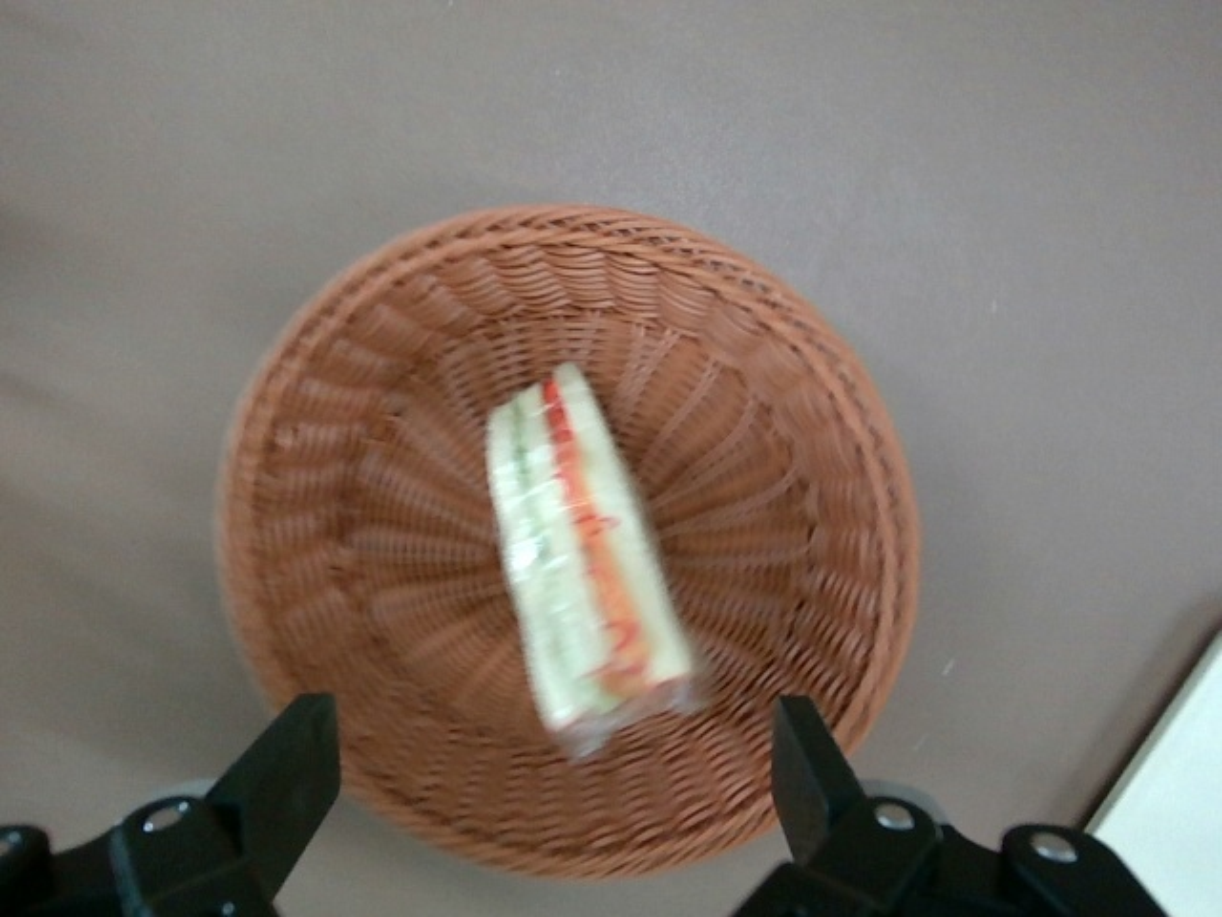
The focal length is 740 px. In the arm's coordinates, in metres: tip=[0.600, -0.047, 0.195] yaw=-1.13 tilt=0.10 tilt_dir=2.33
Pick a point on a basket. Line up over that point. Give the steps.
Basket: at (749, 421)
Where the gripper would land: (604, 569)
Gap right in the picture ≈ 0.057 m
Gap up in the picture ≈ 0.038 m
Picture right, in the arm's axes = (cos(yaw), sin(yaw)) = (cos(-1.13), sin(-1.13)) = (0.427, -0.904)
Picture up, in the arm's axes = (-sin(yaw), cos(yaw)) = (0.904, 0.427)
Move = gap right · picture right + gap up · picture up = 0.057 · (0.427, -0.904) + 0.038 · (0.904, 0.427) = (0.059, -0.035) m
Target = tip + move = (0.600, -0.047) + (0.059, -0.035) = (0.659, -0.082) m
Distance to move = √(0.059² + (-0.035)²) = 0.069 m
Lined up before moving (within 0.02 m)? 0.069 ≥ 0.02, so no
